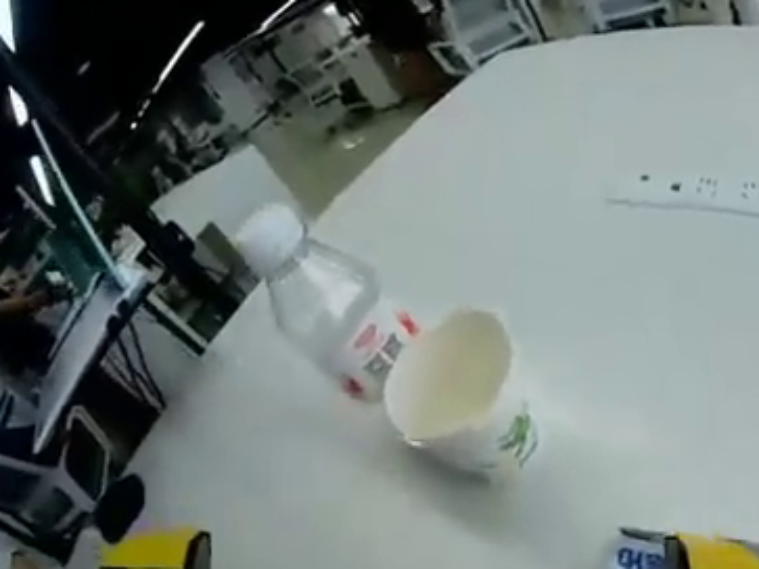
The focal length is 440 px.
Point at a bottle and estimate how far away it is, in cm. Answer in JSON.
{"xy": [331, 308], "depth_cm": 20.8}
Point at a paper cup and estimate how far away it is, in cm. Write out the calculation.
Position in the image: (456, 402)
Edges: (391, 420), (520, 383)
Span in pixels = sqrt((520 - 391)^2 + (420 - 383)^2) = 134 px
Physical span: about 6.3 cm
Depth = focal length * physical span / span in pixels = 440 * 6.3 / 134 = 20.7 cm
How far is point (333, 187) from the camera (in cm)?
309.9
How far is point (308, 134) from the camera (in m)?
4.473
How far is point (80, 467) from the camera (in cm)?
122.7
